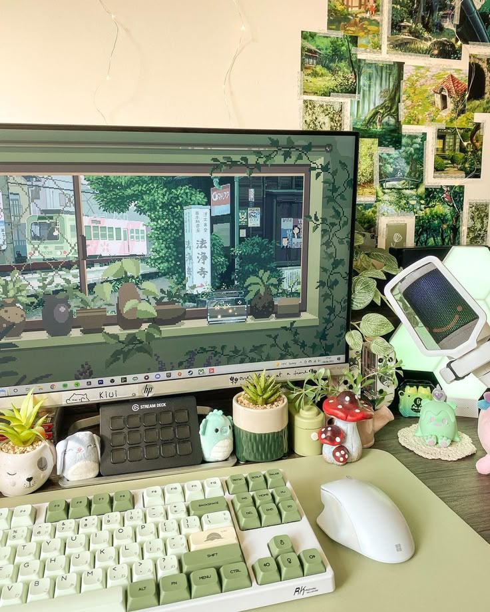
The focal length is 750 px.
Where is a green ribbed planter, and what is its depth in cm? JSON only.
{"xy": [260, 445], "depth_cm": 79.8}
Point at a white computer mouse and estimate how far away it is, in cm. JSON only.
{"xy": [365, 521], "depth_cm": 66.6}
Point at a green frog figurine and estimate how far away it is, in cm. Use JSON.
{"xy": [437, 421], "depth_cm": 85.0}
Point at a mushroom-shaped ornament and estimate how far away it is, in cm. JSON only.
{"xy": [343, 427], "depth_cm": 80.5}
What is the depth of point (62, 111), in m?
0.850
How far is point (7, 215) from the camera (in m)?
0.753
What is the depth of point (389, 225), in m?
0.971
